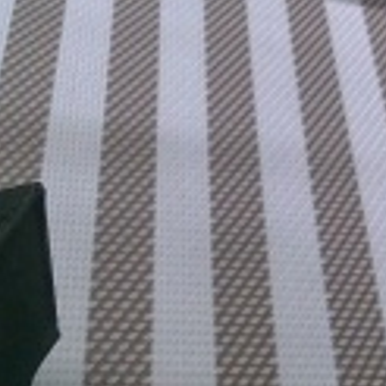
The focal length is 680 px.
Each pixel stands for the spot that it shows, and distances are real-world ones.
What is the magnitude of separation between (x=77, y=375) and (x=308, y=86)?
0.089 metres

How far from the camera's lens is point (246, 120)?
15.6 centimetres

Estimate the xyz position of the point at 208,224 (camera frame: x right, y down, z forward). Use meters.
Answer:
(0.004, 0.006, 0.139)

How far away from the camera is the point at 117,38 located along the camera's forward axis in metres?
0.164

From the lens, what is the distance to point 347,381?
0.124 metres

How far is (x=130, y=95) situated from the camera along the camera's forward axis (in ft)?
0.509

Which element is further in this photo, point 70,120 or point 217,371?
point 70,120

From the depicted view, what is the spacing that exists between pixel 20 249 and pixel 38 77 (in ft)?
0.255

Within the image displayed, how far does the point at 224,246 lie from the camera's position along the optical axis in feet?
0.448

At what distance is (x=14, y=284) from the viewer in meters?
0.083

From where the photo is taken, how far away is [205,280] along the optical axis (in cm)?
13.2

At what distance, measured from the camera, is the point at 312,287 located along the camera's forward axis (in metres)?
0.134

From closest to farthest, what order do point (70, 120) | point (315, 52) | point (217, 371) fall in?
point (217, 371), point (70, 120), point (315, 52)

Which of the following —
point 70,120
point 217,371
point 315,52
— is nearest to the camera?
point 217,371

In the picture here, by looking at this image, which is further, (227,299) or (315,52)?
(315,52)

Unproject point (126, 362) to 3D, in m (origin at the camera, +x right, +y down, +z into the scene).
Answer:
(-0.011, 0.029, 0.120)

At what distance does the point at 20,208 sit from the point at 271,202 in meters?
0.069

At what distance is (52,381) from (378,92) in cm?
10.4

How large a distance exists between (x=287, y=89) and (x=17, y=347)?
10.1cm

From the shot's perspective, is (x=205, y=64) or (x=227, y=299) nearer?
(x=227, y=299)

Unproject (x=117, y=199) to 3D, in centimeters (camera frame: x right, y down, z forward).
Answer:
(-1.5, 0.1, 13.9)

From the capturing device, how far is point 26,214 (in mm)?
86

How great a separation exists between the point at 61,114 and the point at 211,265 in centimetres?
4.7
